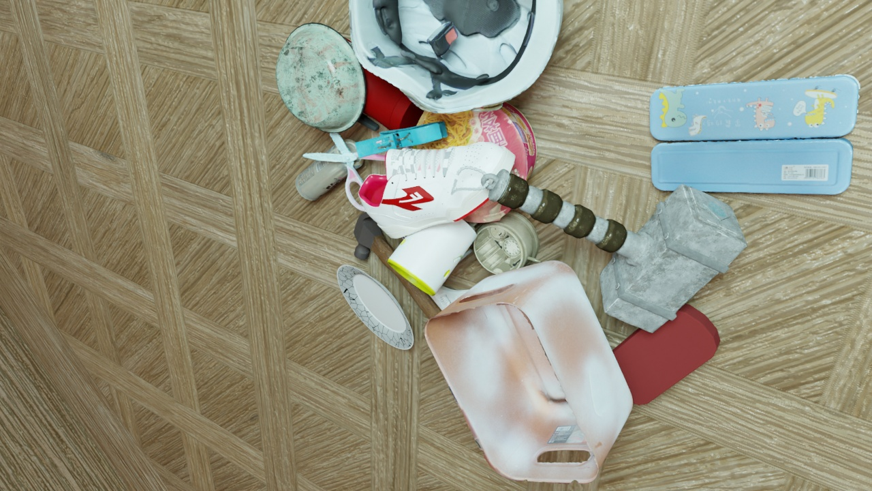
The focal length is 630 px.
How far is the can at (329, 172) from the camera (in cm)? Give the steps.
Edge pixels: (297, 192), (356, 148)
Physical span: about 12.3 cm
Span in the image = sqrt((356 - 297)^2 + (192 - 148)^2) = 74 px
Depth = focal length * physical span / span in the image = 630 * 12.3 / 74 = 104.7 cm
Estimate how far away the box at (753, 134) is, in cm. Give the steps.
Edge pixels: (650, 128), (854, 128)
Physical span: about 22.8 cm
Span in the image = 854 - 650 = 204 px
Depth = focal length * physical span / span in the image = 630 * 22.8 / 204 = 70.4 cm
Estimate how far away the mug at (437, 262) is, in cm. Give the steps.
Edge pixels: (462, 220), (413, 285)
Physical span: about 11.4 cm
Span in the image = sqrt((462 - 413)^2 + (285 - 220)^2) = 81 px
Depth = focal length * physical span / span in the image = 630 * 11.4 / 81 = 88.7 cm
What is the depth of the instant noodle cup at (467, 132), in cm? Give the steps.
Edge pixels: (415, 146), (536, 146)
Physical span: about 16.7 cm
Span in the image = 536 - 415 = 121 px
Depth = focal length * physical span / span in the image = 630 * 16.7 / 121 = 87.0 cm
